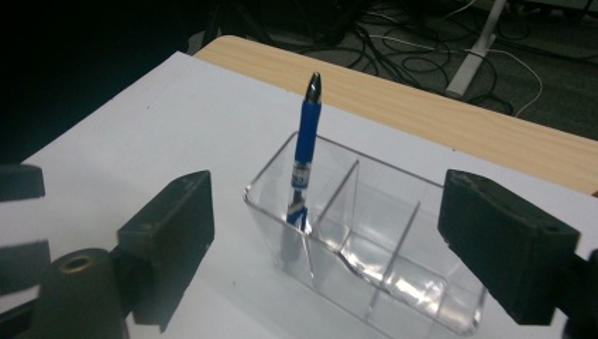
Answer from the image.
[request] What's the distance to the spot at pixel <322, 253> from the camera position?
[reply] That's 15.5 cm.
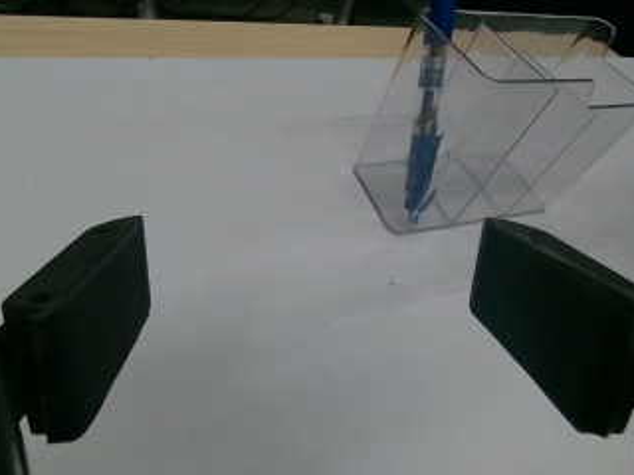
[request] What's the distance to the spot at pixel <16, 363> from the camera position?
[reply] That's 6.2 cm.
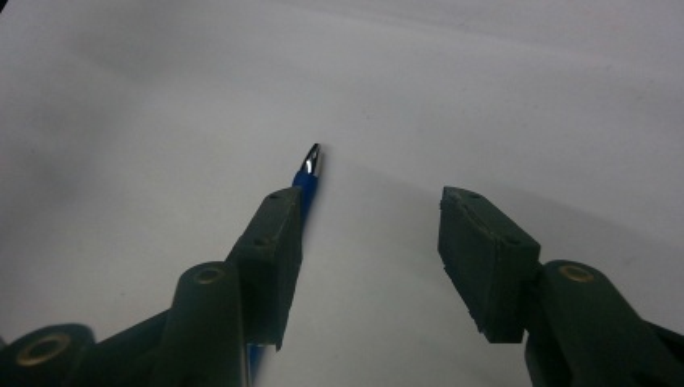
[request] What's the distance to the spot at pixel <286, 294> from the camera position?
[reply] That's 8.0 cm.
